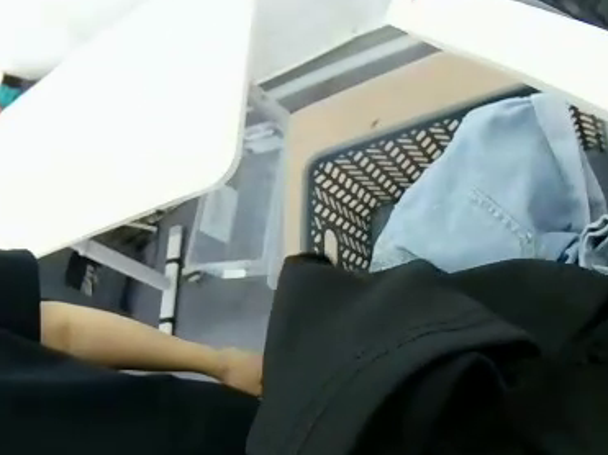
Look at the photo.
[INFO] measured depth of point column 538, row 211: 463 millimetres
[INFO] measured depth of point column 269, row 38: 2060 millimetres
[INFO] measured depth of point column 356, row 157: 606 millimetres
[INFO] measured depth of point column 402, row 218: 534 millimetres
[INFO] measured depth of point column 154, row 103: 1117 millimetres
